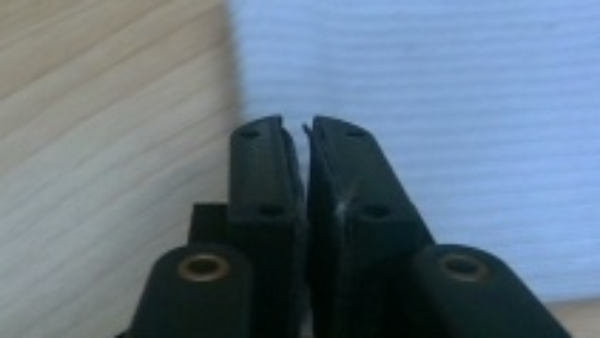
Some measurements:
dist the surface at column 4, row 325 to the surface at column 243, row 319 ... 0.072 m.
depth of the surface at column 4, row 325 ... 0.110 m.
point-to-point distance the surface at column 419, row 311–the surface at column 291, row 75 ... 0.058 m.
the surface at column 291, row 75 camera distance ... 0.112 m.
